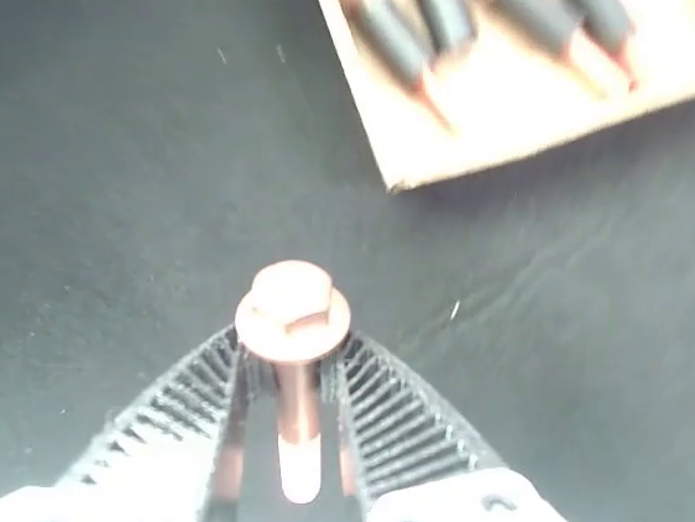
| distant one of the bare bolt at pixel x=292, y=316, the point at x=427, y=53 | the point at x=427, y=53 |
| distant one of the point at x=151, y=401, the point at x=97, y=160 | the point at x=97, y=160 |
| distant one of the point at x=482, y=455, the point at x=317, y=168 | the point at x=317, y=168 |
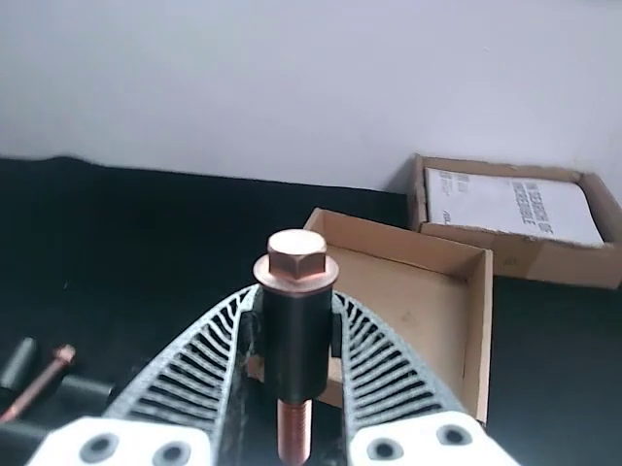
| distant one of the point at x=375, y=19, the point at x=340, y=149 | the point at x=340, y=149 |
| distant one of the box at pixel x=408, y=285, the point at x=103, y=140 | the point at x=103, y=140 |
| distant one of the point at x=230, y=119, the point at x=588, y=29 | the point at x=230, y=119 |
